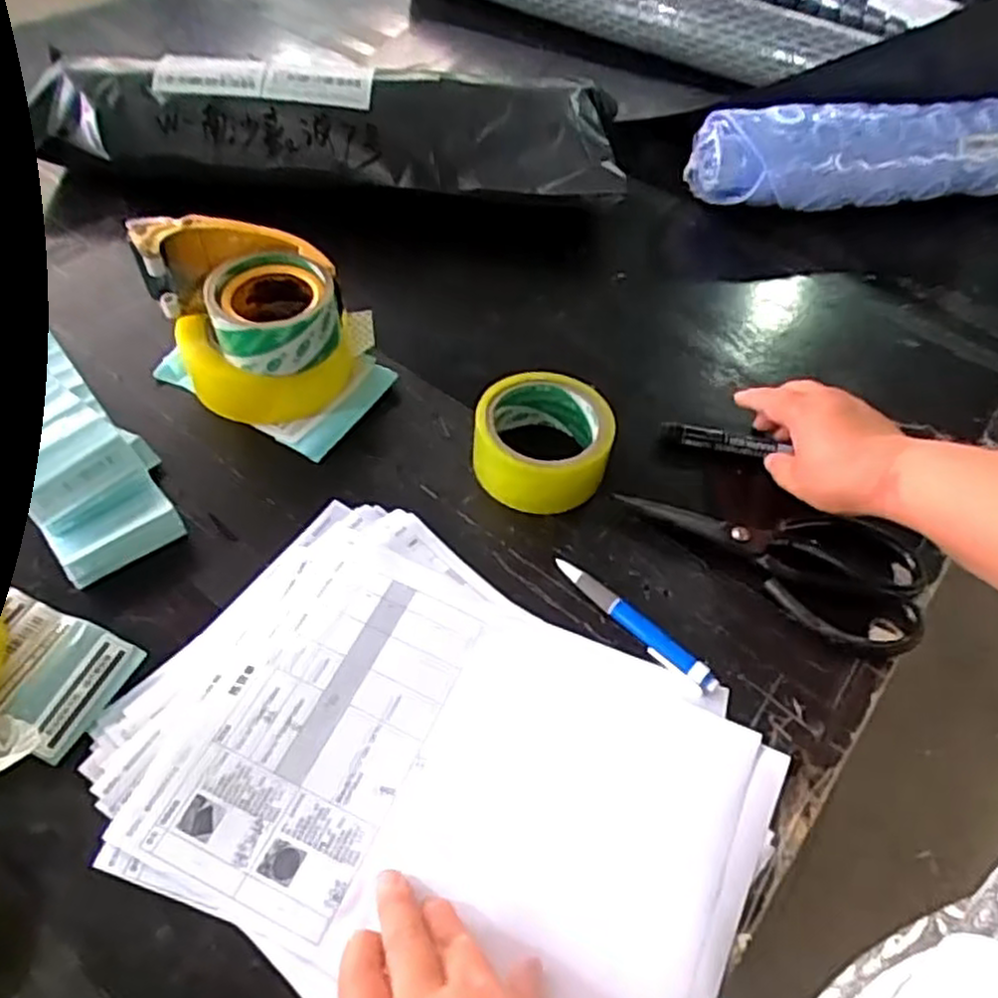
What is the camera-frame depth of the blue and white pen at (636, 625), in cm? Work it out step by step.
Opposite edges: (555, 562), (715, 689)
Physical span parallel to the image plane ≈ 13.0 cm
Span in pixels = √((715 - 555)² + (689 - 562)²) = 204 px
Focal length ≈ 770 px
Depth = focal length · physical span / span in pixels = 770 · 13.0 / 204 = 49.1 cm
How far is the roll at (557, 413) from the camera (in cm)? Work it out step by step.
Opposite edges: (472, 437), (615, 437)
Physical span parallel to the image plane ≈ 10.4 cm
Span in pixels = 615 - 472 = 143 px
Depth = focal length · physical span / span in pixels = 770 · 10.4 / 143 = 56.0 cm
